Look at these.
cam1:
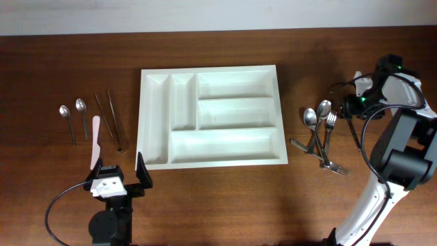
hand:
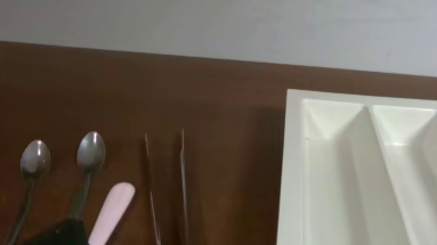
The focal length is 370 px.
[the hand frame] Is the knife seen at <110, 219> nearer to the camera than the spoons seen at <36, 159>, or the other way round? the knife
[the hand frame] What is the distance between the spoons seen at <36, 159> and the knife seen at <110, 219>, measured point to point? 12 cm
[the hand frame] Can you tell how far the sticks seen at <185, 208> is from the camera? 34 cm
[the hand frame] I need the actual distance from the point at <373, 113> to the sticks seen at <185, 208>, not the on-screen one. 22 cm
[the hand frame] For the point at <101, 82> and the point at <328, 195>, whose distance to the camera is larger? the point at <101, 82>
